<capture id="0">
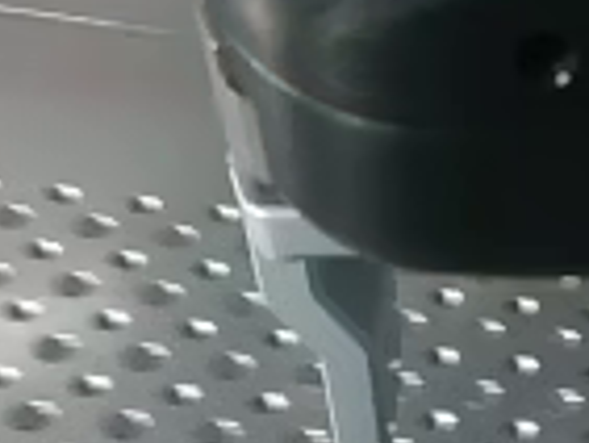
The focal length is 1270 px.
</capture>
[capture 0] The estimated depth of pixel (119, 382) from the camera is 0.30 metres.
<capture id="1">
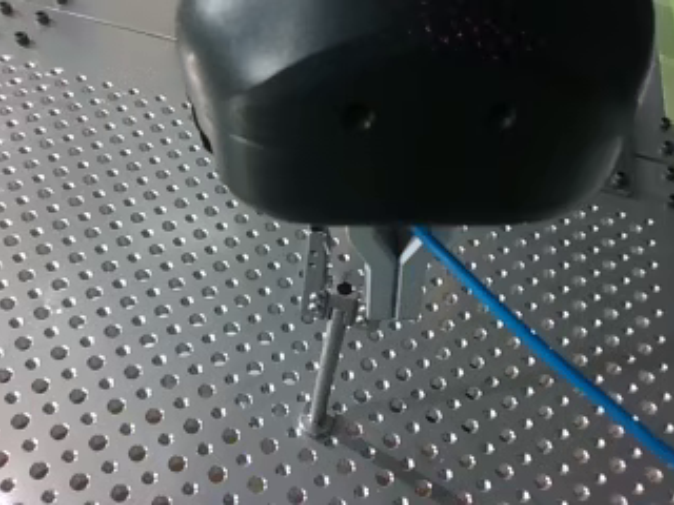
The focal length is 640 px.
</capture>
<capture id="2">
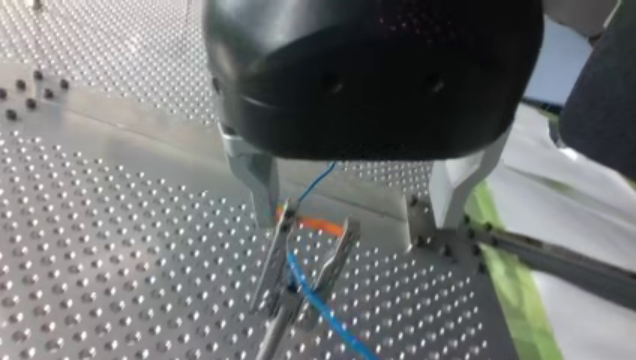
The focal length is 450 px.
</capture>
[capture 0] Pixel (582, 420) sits 0.30 metres from the camera.
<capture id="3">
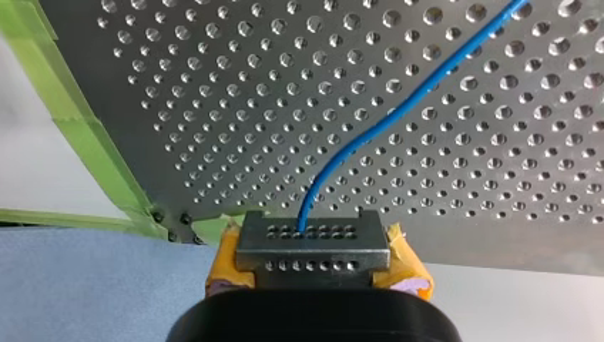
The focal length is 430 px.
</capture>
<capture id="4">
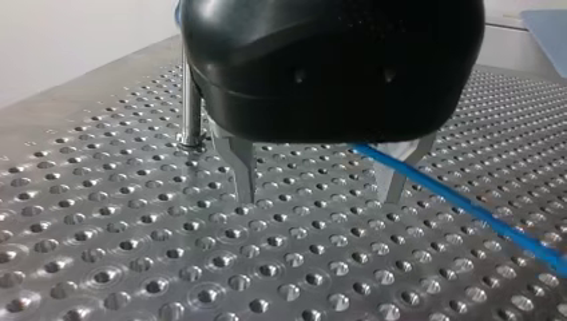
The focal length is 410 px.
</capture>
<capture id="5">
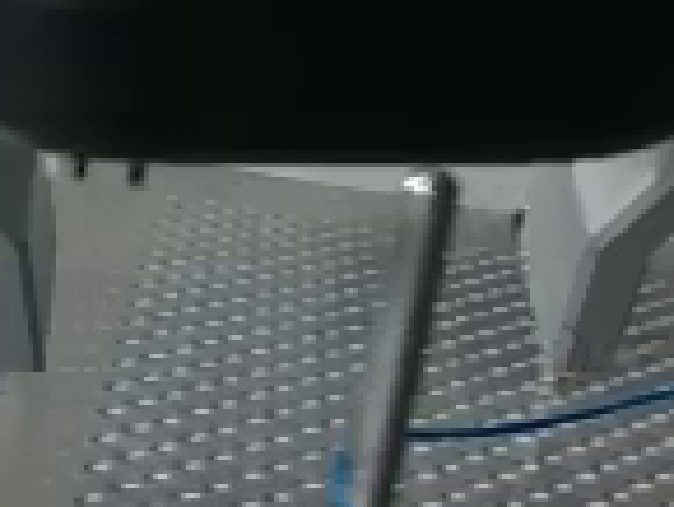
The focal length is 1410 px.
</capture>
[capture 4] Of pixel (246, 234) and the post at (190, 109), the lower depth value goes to pixel (246, 234).
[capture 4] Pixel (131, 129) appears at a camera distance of 0.28 metres.
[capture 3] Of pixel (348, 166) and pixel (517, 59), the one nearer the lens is pixel (517, 59).
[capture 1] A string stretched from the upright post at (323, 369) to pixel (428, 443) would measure 0.09 metres.
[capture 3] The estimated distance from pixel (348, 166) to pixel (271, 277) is 0.19 metres.
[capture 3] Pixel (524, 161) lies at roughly 0.27 metres from the camera.
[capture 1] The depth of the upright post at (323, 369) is 0.28 metres.
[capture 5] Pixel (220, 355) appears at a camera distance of 0.56 metres.
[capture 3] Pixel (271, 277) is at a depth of 0.12 metres.
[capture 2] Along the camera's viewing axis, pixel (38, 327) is 0.28 metres out.
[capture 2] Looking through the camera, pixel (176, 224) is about 0.40 metres away.
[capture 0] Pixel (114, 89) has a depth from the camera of 0.37 metres.
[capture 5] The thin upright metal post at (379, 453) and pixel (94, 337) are 0.26 metres apart.
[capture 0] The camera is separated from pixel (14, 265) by 0.33 metres.
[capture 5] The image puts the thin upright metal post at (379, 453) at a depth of 0.31 metres.
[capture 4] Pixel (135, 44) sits 1.20 metres from the camera.
